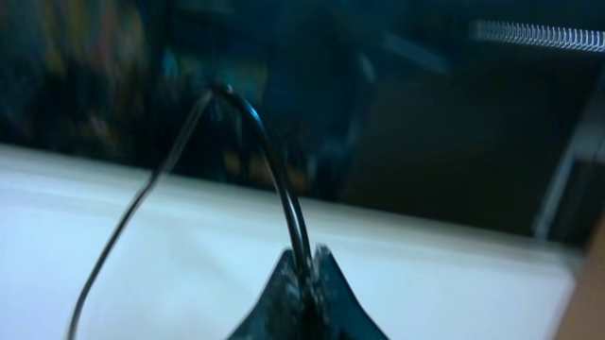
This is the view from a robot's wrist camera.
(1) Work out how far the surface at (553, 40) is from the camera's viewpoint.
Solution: The camera is 0.427 m from the surface at (553, 40).
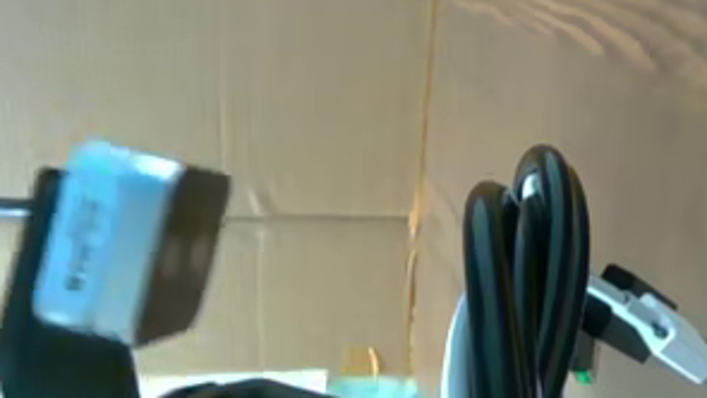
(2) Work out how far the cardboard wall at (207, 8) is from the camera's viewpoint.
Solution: The camera is 0.819 m from the cardboard wall at (207, 8).
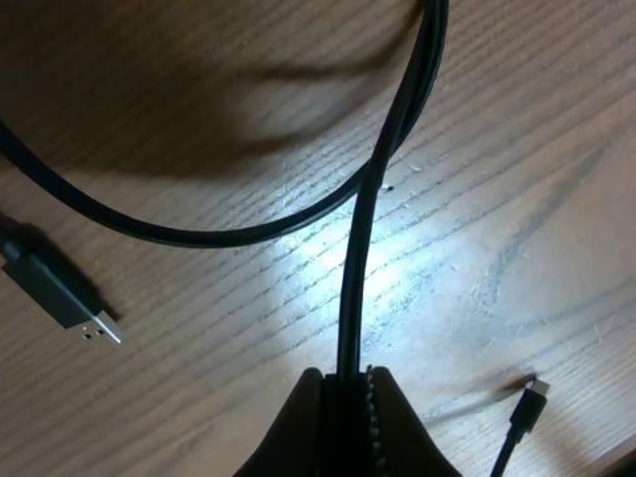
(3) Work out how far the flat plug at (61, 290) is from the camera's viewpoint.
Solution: The camera is 0.139 m from the flat plug at (61, 290).
